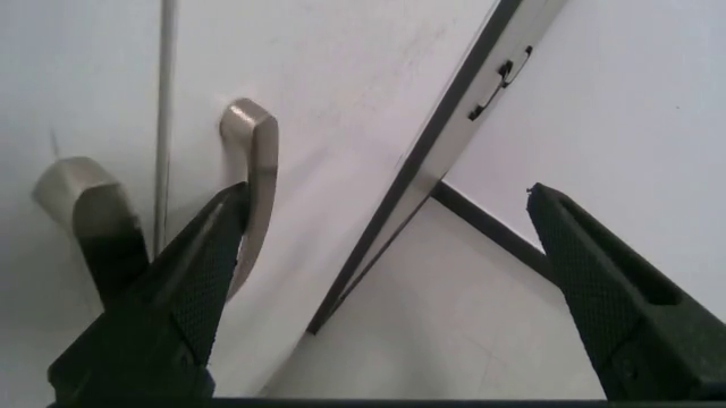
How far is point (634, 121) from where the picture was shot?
3.513 feet

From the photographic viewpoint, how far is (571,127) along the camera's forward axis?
1085mm

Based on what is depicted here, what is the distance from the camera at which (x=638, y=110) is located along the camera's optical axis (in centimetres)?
105.6

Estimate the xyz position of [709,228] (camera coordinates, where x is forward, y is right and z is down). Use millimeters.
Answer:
(958, 928, 58)

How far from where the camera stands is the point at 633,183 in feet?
3.60

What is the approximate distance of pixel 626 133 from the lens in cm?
108.5

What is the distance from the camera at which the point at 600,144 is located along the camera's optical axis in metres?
1.10

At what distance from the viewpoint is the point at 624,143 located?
43.16 inches

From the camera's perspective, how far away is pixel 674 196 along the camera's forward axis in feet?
3.44

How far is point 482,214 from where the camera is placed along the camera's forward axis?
1.23 meters
